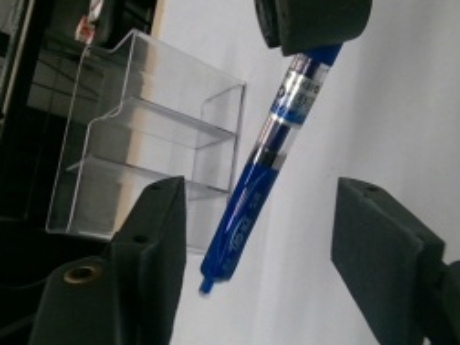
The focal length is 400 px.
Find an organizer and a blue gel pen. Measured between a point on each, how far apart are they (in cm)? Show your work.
Organizer: pixel (154, 123), depth ≈ 23.9 cm
Blue gel pen: pixel (309, 66), depth ≈ 11.6 cm
Offset in the image plane ≈ 7.1 cm
Depth offset = 23.9 − 11.6 = 12.3 cm
Total distance = √(offset in the image plane² + depth offset²) = √(7.1² + 12.3²) = 14.2 cm
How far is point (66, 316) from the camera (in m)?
0.062
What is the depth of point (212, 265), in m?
0.145
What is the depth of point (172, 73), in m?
0.248
